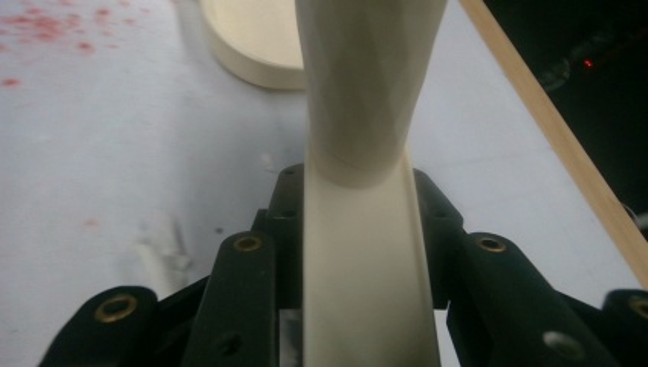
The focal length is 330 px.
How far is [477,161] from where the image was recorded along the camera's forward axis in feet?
0.727

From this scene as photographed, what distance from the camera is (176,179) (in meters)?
0.136

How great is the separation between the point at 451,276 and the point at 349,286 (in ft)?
0.079

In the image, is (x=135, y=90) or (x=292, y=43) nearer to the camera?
(x=135, y=90)

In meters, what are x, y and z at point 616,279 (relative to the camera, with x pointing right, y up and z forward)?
(0.200, -0.065, 0.225)

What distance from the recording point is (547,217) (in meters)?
0.225

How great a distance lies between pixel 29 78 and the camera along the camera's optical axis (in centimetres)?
13.0

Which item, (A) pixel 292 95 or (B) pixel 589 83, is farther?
(B) pixel 589 83

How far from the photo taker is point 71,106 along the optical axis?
132mm

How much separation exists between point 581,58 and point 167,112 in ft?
5.859

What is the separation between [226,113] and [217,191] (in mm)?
41

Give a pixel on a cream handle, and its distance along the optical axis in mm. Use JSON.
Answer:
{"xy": [359, 253], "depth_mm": 77}

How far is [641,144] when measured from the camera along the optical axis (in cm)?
119.9

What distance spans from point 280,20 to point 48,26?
113 millimetres

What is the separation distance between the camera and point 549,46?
4.346ft

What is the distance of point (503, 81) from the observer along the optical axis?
287 millimetres

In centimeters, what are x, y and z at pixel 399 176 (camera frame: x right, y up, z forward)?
(2.0, 0.2, 9.0)

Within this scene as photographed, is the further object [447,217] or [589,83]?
[589,83]
